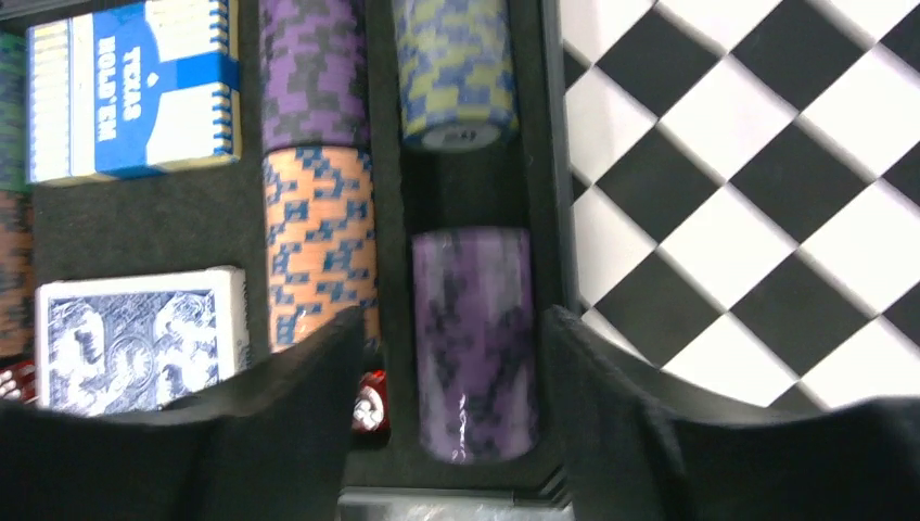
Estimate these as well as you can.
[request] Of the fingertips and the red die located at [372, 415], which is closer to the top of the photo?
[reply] the fingertips
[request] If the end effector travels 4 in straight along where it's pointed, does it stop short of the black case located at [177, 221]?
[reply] no
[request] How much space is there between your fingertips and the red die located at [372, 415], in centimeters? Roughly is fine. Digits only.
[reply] 5
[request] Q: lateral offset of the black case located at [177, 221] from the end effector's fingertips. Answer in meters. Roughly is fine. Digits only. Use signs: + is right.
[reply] -0.11
